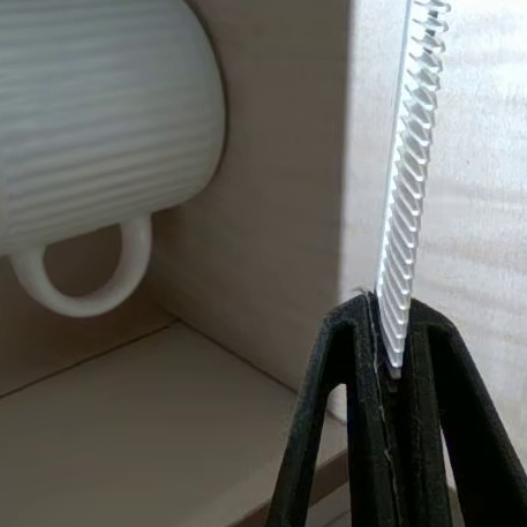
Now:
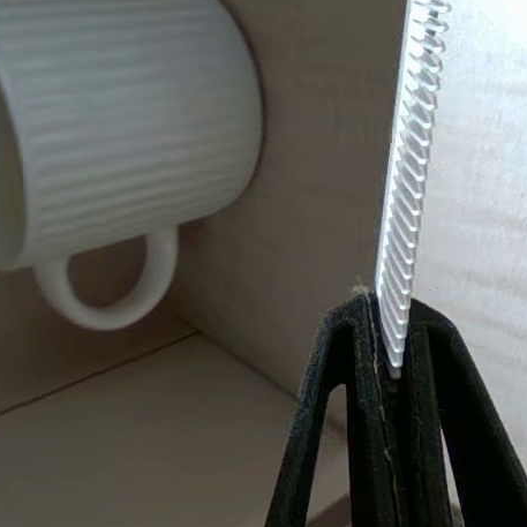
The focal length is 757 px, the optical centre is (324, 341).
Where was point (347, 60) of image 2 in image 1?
[303, 45]
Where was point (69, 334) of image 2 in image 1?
[52, 323]
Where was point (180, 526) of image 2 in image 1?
[158, 502]
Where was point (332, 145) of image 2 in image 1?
[293, 129]
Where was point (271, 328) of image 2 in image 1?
[247, 311]
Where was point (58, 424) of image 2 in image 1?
[41, 411]
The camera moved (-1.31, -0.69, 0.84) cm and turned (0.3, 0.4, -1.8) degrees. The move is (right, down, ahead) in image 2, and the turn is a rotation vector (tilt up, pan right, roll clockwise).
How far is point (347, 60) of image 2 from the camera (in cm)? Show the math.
Same point in image 1: (303, 45)
Lens distortion: small
With the camera's turn undone = (303, 45) rotated by (-0.3, -0.4, 1.8) degrees = (307, 49)
Parallax in x = 307 − 347 = -40 px
Pixels from centre = 307 − 324 = -17 px
Depth = (focal length × move right − pixels from centre × move ahead) / parallax = (757 × (-1.31) − (-17) × 0.84) / (-40) = (-991.67 − (-14.28)) / (-40) = -977.39 / (-40) = 24.4 cm
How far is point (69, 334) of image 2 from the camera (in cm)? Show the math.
Same point in image 1: (52, 323)
Lens distortion: small
With the camera's turn undone = (52, 323) rotated by (-0.3, -0.4, 1.8) degrees = (47, 318)
Parallax in x = 47 − 69 = -22 px
Pixels from centre = 47 − 324 = -277 px
Depth = (focal length × move right − pixels from centre × move ahead) / parallax = (757 × (-1.31) − (-277) × 0.84) / (-22) = (-991.67 − (-232.68)) / (-22) = -758.99 / (-22) = 34.5 cm
